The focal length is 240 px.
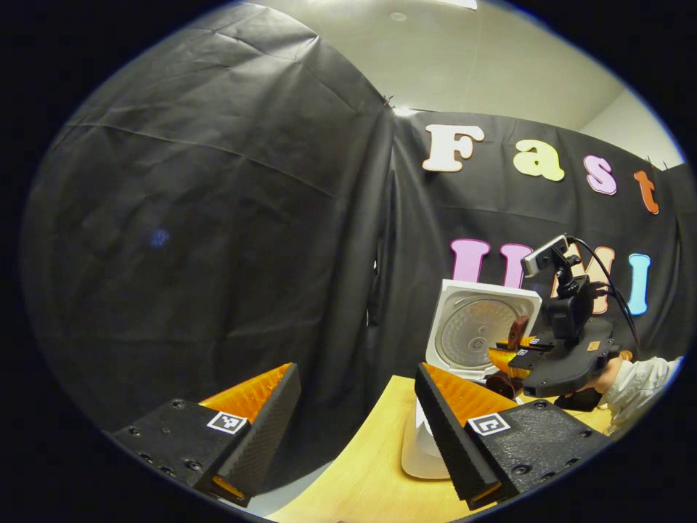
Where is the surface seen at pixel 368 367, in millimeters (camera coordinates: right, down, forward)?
(79, 499, 873)

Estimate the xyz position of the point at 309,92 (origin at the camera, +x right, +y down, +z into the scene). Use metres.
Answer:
(-0.106, -0.490, 0.438)

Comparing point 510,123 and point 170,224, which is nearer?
point 170,224

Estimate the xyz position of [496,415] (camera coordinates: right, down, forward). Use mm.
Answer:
(59, 70, 58)

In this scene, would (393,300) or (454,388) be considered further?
(393,300)

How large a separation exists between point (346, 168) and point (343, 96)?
0.30 m

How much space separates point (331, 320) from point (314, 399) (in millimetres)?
338

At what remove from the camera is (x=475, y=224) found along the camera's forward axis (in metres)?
0.78

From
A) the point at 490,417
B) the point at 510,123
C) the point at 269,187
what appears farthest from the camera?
the point at 510,123

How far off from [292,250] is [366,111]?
0.71 m

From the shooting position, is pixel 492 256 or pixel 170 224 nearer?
pixel 170 224

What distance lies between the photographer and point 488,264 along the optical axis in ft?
2.49

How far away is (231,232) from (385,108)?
105.8 centimetres

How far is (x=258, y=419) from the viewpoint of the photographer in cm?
7.2

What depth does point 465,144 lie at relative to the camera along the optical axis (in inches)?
32.46

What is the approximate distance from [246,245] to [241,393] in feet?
1.14

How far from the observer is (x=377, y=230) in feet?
2.75

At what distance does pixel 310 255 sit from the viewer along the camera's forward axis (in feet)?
1.89

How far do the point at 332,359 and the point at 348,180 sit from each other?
666 mm

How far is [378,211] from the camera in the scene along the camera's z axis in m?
0.84

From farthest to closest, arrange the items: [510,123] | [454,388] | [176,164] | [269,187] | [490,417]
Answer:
[510,123] → [269,187] → [176,164] → [454,388] → [490,417]

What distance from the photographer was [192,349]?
1.006 feet

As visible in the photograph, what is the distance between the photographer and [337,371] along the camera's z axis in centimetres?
73.5
